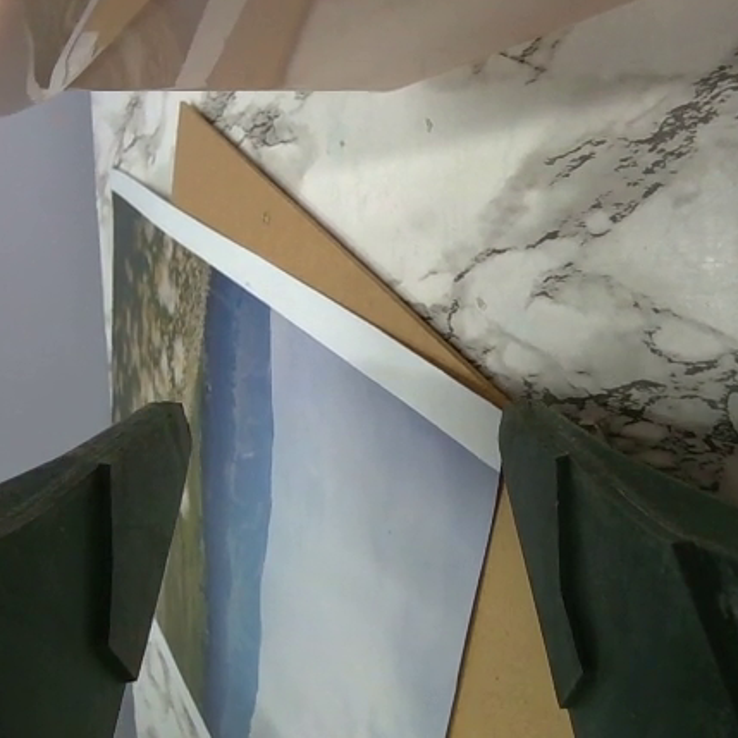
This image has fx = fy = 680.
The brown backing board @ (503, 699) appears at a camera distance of 6.7 inches.
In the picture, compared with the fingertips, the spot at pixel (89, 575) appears lower.
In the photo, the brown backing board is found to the right of the gripper.
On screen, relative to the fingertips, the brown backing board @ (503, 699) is lower.
